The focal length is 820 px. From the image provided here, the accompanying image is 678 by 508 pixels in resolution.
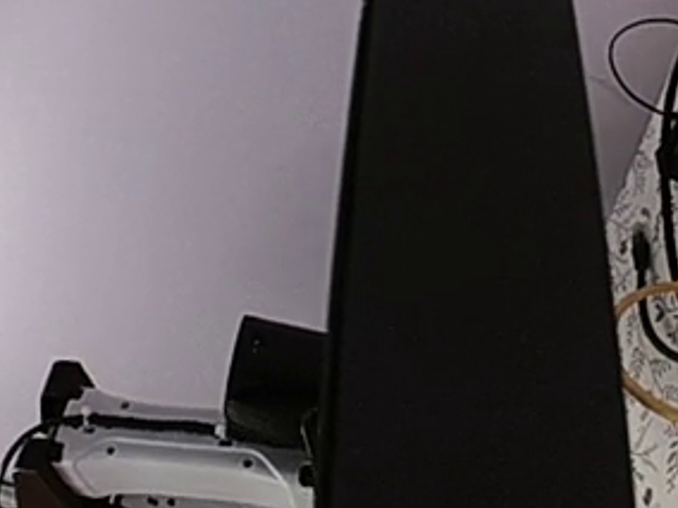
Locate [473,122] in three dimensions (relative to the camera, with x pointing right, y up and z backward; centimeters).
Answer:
(1.4, 1.3, -8.2)

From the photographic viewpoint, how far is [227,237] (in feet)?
2.526

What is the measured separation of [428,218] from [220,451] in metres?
0.434

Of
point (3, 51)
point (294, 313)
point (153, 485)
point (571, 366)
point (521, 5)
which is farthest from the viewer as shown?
point (294, 313)

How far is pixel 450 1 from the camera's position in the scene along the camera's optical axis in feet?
0.306

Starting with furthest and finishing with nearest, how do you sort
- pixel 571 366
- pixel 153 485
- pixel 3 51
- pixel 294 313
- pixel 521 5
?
pixel 294 313
pixel 3 51
pixel 153 485
pixel 521 5
pixel 571 366

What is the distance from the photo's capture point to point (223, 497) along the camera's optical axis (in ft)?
1.637

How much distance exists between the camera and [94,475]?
19.99 inches

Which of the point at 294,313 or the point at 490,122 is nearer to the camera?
the point at 490,122

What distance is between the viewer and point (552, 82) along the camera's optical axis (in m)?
0.084

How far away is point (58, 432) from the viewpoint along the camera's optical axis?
0.520m

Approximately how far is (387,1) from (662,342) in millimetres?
470

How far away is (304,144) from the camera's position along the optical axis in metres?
0.725

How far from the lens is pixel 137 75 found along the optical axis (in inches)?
27.58

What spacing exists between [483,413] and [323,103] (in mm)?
658

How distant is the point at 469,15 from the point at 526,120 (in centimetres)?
1.8

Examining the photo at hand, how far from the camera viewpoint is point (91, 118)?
2.365 feet

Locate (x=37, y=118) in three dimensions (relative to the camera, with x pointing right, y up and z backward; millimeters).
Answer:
(-285, 120, -723)

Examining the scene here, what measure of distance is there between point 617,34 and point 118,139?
46.0cm

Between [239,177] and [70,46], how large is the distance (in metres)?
0.196

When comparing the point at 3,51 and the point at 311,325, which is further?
the point at 311,325

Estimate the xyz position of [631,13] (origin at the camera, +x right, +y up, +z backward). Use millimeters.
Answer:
(253, 209, -654)
